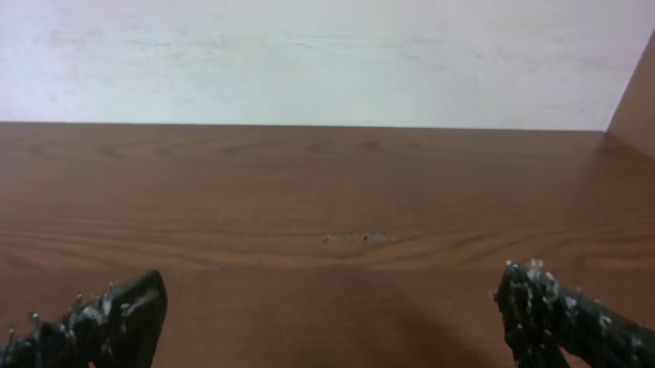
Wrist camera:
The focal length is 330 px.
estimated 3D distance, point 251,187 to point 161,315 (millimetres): 357
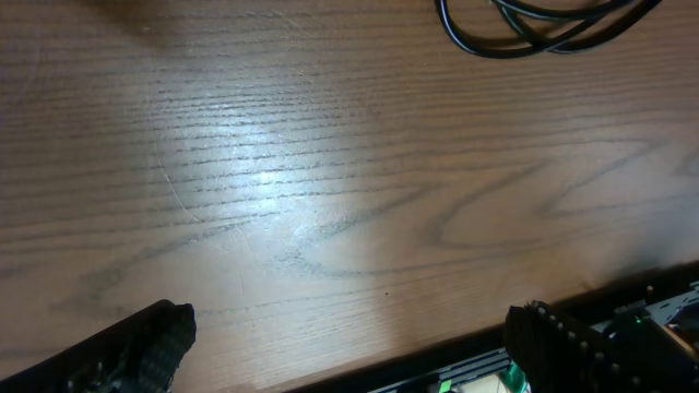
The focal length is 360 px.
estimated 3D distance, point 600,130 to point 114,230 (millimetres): 293
